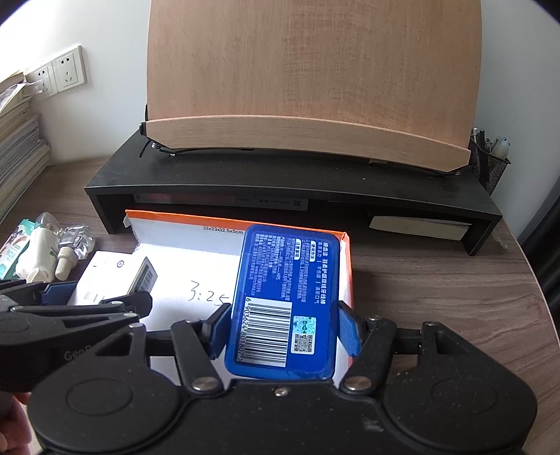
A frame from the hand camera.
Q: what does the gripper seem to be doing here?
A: picking up or placing a blue item
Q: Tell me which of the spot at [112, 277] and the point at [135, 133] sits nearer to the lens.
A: spot at [112, 277]
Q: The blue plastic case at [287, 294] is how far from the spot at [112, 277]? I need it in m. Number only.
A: 0.133
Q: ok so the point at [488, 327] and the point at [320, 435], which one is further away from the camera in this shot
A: point at [488, 327]
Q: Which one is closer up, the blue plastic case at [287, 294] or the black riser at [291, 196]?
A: blue plastic case
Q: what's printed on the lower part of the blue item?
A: It has a white block of dark lines with a small square code beside it.
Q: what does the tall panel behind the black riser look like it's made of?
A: It looks like it's made of wood.
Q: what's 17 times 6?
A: 17 times 6 is 102.
